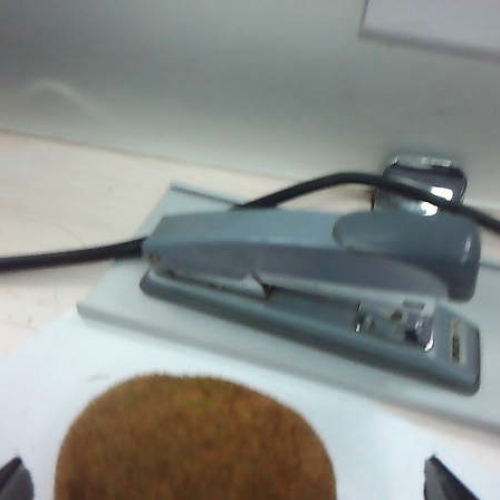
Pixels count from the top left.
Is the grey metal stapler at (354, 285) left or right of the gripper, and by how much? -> Right 1.4in.
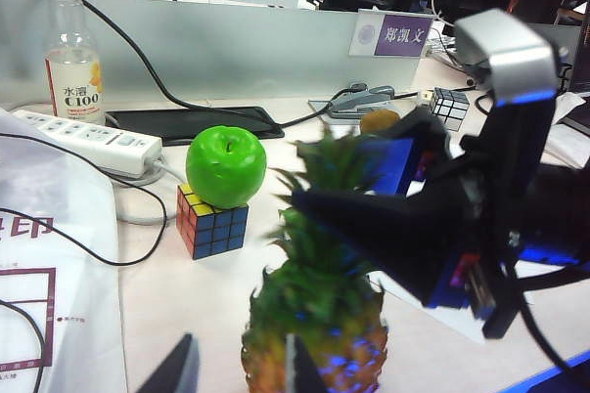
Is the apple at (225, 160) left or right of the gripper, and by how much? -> Left 1.9in.
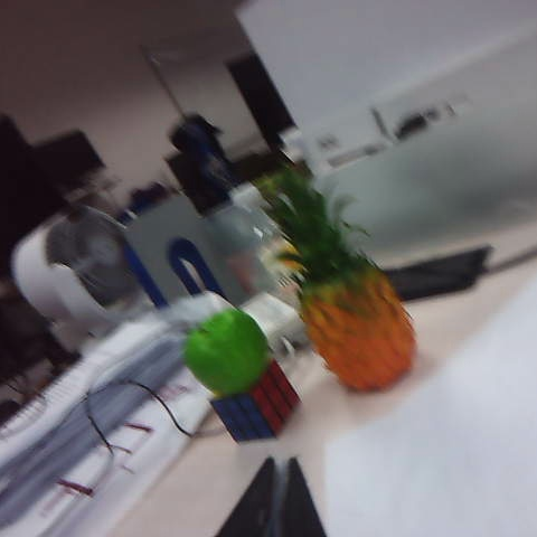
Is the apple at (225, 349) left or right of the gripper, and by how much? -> Left 3.7in.
